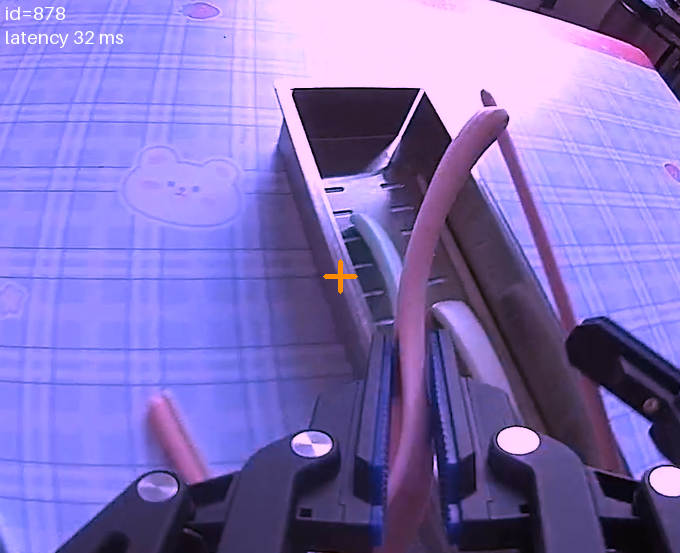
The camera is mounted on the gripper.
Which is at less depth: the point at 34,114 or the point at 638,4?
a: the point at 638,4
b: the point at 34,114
b
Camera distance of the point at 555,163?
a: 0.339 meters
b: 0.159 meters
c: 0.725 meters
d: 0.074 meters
a
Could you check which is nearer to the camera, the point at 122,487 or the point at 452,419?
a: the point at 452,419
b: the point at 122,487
a
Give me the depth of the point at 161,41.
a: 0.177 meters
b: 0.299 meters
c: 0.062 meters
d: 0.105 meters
b
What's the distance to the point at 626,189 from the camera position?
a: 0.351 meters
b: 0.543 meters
a
